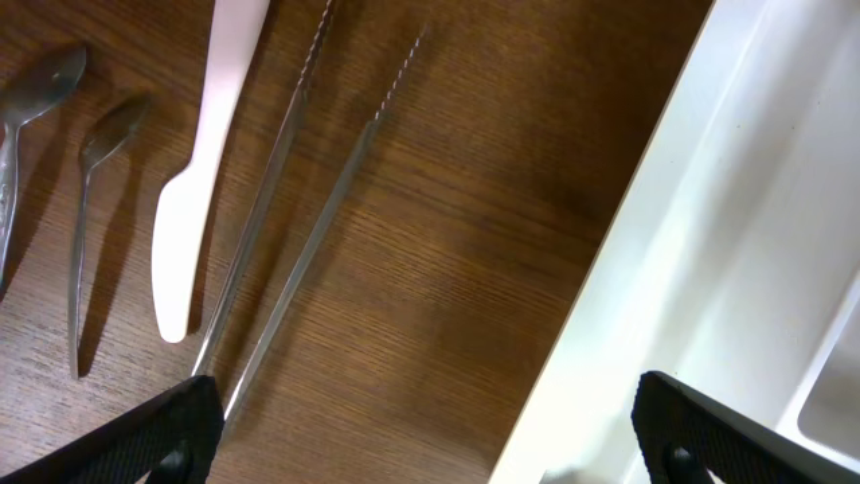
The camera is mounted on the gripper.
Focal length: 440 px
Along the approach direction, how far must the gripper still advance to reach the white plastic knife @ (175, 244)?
105 mm
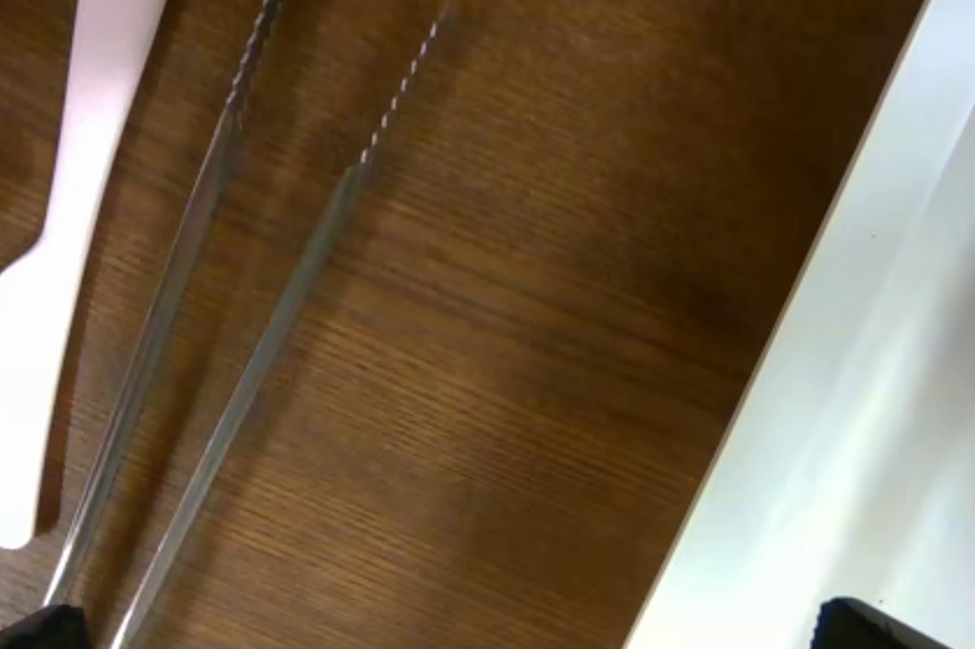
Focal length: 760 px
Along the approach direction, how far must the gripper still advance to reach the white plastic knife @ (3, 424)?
101 mm
